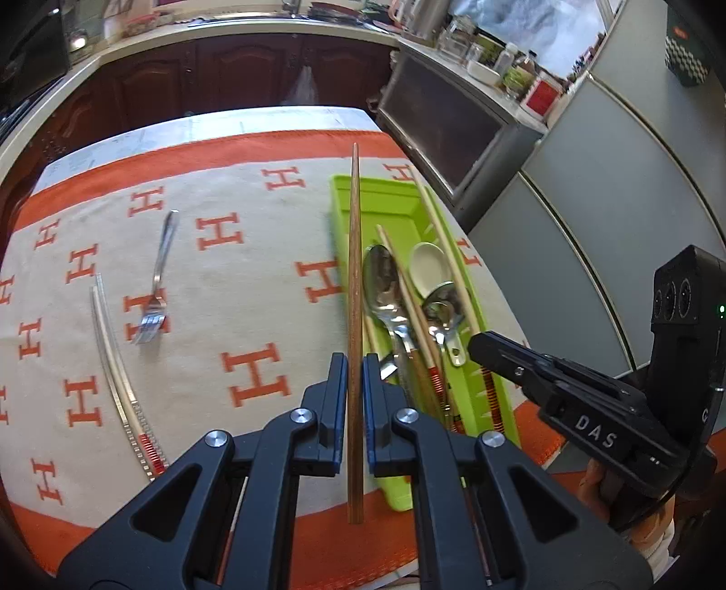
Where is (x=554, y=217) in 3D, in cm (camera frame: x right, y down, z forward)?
(49.2, -16.9, 55.2)

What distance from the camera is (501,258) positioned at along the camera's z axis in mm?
732

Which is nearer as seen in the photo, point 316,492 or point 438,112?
point 316,492

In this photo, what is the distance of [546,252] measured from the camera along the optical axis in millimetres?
591

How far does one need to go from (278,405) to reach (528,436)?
277 mm

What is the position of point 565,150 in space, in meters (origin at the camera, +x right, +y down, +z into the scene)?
(0.515, -0.333, 0.482)

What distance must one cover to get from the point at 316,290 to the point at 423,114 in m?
0.881

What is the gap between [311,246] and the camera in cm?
29.6

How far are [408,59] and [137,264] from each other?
1091 millimetres

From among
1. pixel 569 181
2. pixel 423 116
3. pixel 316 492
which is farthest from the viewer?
pixel 423 116

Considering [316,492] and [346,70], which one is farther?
[346,70]

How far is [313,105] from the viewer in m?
0.924

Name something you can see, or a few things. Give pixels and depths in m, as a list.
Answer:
- brown chopstick (355, 253): 0.149 m

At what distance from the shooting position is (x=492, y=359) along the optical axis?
0.158 meters

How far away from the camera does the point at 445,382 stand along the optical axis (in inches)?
8.75

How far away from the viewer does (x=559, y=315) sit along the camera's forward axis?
1.890 ft

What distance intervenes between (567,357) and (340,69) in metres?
1.221

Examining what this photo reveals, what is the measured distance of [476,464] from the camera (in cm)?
6.2
